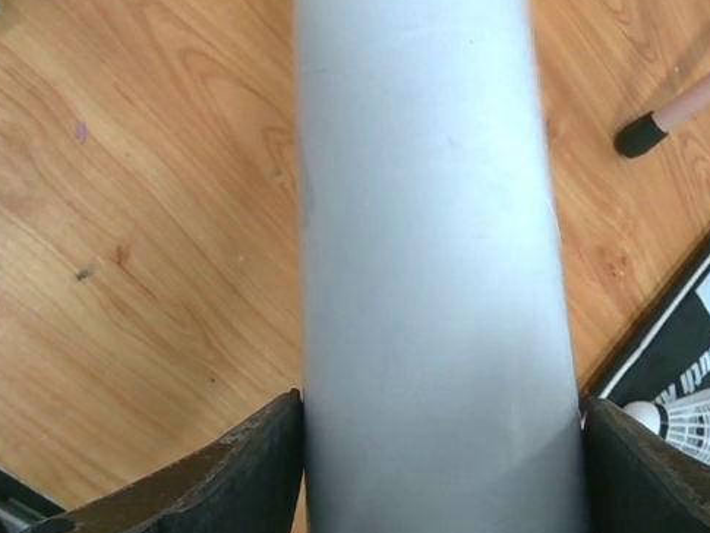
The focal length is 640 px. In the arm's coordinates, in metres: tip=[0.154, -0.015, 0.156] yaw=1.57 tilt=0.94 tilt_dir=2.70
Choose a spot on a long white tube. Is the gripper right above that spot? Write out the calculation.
Long white tube: at (450, 529)
Going straight down, the gripper lands at: (444, 412)
Offset right in the picture ≈ -0.015 m
Offset up in the picture ≈ -0.017 m
Picture right, in the arm's axes = (cos(yaw), sin(yaw)) = (cos(1.57), sin(1.57)) = (0.001, 1.000)
Picture up, in the arm's axes = (-sin(yaw), cos(yaw)) = (-1.000, 0.001)
Move = offset right · picture right + offset up · picture up = -0.015 · (0.001, 1.000) + (-0.017) · (-1.000, 0.001) = (0.017, -0.015) m
New position = tip + move = (0.154, -0.015) + (0.017, -0.015) = (0.171, -0.030) m
Distance to move = √(0.017² + (-0.015)²) = 0.023 m
Lined up (within 0.02 m)? 0.023 ≥ 0.02, so no
